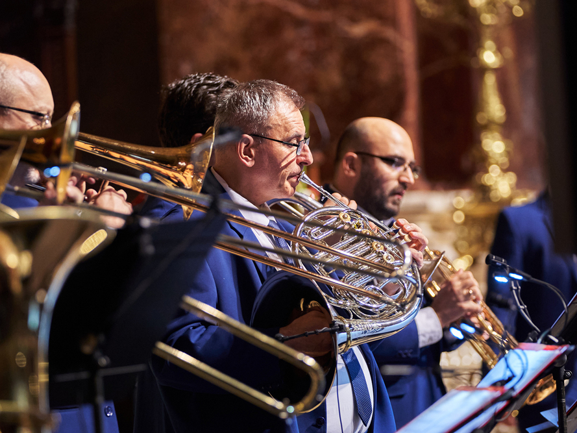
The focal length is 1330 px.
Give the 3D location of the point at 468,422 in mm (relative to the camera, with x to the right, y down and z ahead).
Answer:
(451, 518, 3348)

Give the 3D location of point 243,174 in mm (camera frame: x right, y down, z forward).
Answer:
(-183, -170, 5388)

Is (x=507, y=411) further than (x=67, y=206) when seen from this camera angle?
Yes

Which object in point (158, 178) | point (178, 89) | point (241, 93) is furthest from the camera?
point (178, 89)

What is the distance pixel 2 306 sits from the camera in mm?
2428

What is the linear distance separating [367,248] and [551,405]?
2.02 m

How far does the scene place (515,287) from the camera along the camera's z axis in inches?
219

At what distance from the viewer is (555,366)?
433cm

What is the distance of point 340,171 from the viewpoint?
25.5 ft

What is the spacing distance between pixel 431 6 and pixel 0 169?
1004 cm

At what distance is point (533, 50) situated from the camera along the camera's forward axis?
13279 mm

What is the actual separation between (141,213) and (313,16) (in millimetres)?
6349

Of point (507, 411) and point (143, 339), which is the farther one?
point (507, 411)

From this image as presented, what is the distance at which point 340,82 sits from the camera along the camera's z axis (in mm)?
11350

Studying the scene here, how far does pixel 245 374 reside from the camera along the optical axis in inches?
163

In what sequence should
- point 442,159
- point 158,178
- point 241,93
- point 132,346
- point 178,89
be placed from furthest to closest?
1. point 442,159
2. point 178,89
3. point 241,93
4. point 158,178
5. point 132,346

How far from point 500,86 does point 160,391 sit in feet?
29.8

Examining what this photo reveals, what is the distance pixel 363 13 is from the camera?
11357 mm

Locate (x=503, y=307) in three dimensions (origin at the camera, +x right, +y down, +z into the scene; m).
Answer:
(0.86, 0.36, 5.35)

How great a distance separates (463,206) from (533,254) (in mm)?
4486

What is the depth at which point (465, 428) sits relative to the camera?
3383 millimetres

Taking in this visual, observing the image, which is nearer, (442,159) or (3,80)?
(3,80)

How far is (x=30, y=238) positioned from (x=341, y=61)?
29.7ft
